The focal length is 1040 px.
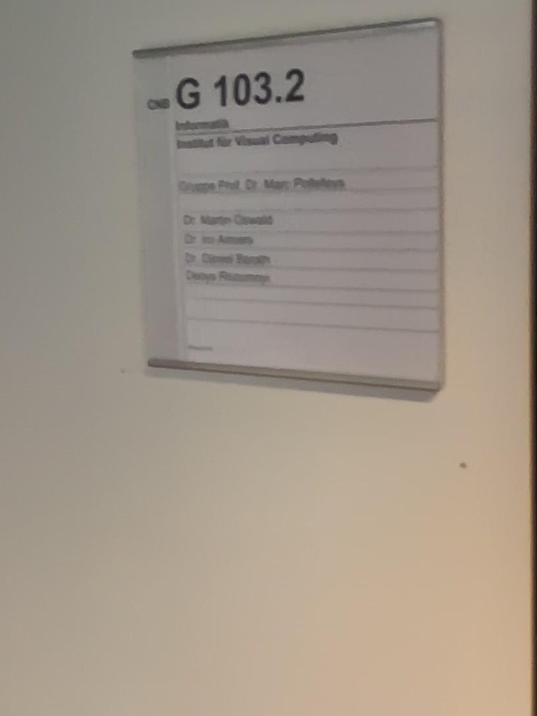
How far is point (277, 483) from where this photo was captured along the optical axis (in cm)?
69

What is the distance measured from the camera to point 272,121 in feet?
2.11

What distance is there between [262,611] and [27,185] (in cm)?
35

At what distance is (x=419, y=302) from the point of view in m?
0.61

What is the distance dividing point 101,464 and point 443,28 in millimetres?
391

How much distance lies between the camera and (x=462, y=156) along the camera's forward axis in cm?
59

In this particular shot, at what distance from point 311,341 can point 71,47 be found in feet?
0.88

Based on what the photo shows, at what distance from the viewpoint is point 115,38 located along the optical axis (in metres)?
0.69

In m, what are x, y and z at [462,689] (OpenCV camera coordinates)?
(0.12, 0.20, 0.65)

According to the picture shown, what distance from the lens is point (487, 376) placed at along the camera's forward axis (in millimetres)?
611

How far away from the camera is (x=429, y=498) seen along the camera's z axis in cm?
64

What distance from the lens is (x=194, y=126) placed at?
2.20ft

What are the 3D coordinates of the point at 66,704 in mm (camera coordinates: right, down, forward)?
(-157, 269, 825)

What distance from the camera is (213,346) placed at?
0.70 m

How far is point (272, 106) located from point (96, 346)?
22 centimetres

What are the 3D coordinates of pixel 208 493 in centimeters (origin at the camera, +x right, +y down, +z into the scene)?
(-4, 9, 72)
